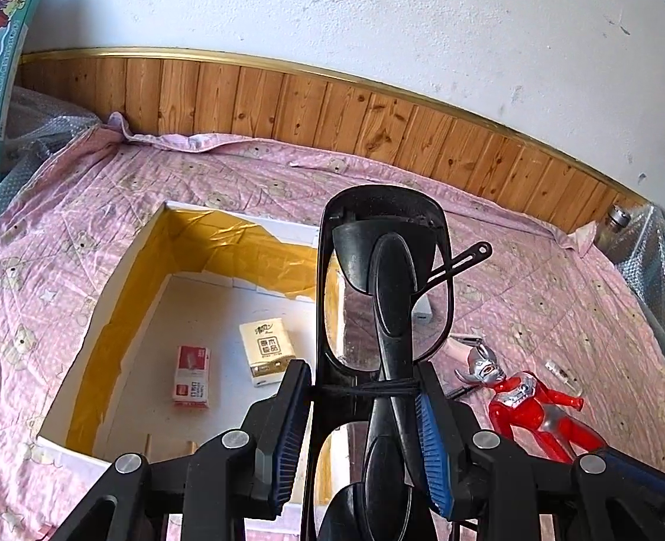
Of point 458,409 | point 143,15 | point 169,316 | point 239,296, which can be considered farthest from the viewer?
point 143,15

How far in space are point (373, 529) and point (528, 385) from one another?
0.092 m

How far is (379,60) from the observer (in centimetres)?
63.9

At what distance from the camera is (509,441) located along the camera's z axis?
0.073 metres

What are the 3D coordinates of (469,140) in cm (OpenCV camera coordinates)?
(30.1, -29.1, 73.2)

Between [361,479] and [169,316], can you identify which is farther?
[169,316]

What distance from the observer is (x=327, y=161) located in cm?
76.2

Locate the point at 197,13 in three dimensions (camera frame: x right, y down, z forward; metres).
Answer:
(-0.285, -0.519, 0.566)

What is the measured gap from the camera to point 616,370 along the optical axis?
518 mm

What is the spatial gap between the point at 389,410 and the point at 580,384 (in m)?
0.561

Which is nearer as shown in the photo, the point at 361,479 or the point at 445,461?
the point at 445,461

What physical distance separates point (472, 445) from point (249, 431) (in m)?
0.056

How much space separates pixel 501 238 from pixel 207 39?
0.782 m

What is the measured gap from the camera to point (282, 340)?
0.406 m

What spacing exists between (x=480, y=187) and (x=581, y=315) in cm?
38.2

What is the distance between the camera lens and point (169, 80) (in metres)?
0.652

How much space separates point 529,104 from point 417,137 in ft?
0.915

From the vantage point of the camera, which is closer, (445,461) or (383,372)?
(445,461)

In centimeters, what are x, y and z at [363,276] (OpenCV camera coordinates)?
(1.0, 0.2, 11.7)

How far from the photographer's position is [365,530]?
0.268ft

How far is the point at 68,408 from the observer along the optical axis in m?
0.217

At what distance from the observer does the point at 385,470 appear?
0.090 meters

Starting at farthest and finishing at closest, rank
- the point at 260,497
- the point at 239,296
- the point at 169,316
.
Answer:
the point at 239,296 > the point at 169,316 > the point at 260,497
